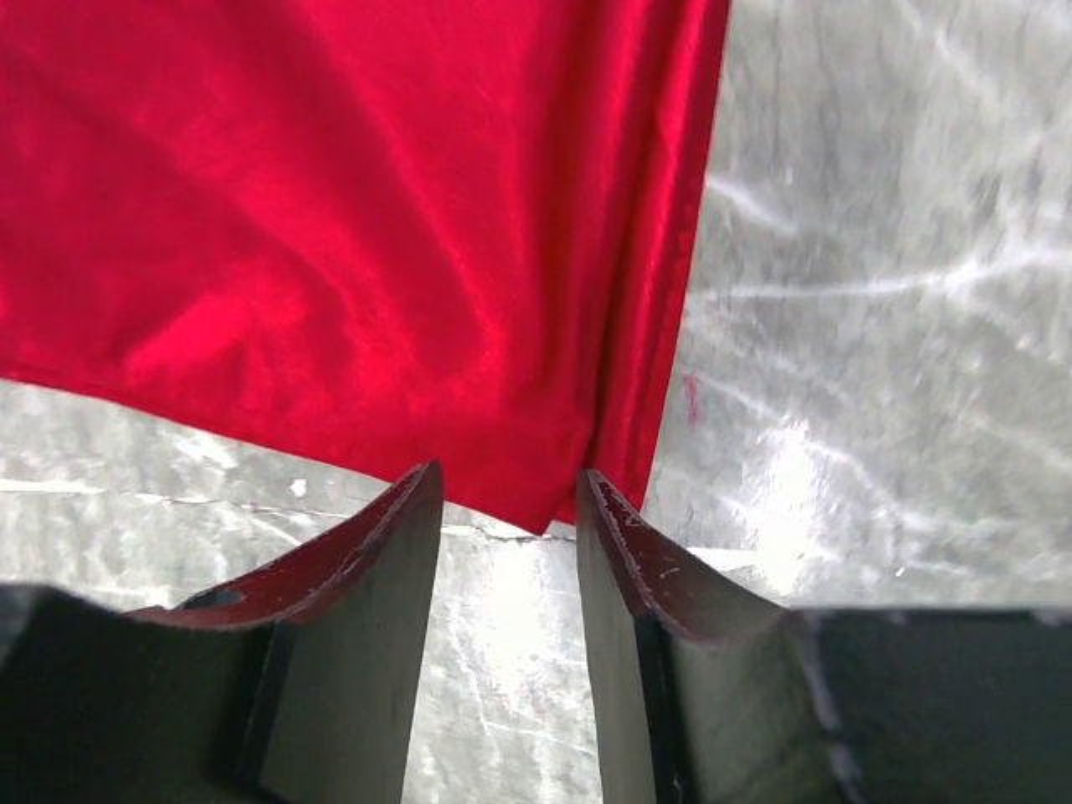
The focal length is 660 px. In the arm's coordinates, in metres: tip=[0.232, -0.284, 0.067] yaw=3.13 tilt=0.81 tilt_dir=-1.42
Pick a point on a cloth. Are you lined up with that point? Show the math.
Cloth: at (371, 235)
Spot straight below the gripper: (542, 451)
Gap right in the image ≈ -0.055 m
Gap up in the image ≈ 0.065 m
Image right, in the arm's axes = (cos(yaw), sin(yaw)) = (cos(3.13), sin(3.13)) = (-1.000, 0.012)
Image up, in the arm's axes = (-sin(yaw), cos(yaw)) = (-0.012, -1.000)
Move = gap right × image right + gap up × image up = -0.055 × (-1.000, 0.012) + 0.065 × (-0.012, -1.000) = (0.054, -0.066) m
New position = tip + move = (0.232, -0.284) + (0.054, -0.066) = (0.286, -0.350) m
Length of the move = √(0.054² + (-0.066)²) = 0.085 m
Lined up (within 0.02 m)? 0.085 ≥ 0.02, so no
